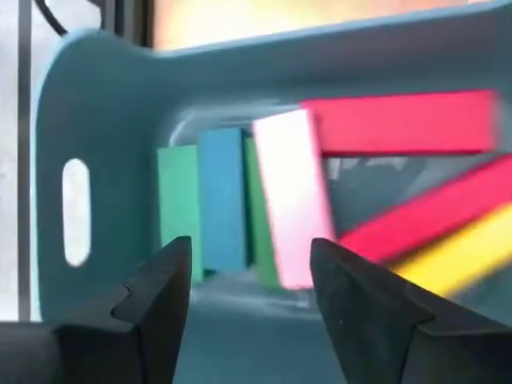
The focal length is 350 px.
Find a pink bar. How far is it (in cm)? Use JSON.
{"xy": [293, 197], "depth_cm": 14.2}
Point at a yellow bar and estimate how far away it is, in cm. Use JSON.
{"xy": [461, 249], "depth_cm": 12.5}
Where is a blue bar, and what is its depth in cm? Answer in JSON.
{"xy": [223, 197], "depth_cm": 17.0}
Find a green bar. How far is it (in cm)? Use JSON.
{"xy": [180, 208], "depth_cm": 18.2}
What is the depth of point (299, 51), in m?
0.137
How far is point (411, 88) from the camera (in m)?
0.149
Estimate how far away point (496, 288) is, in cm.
14.1
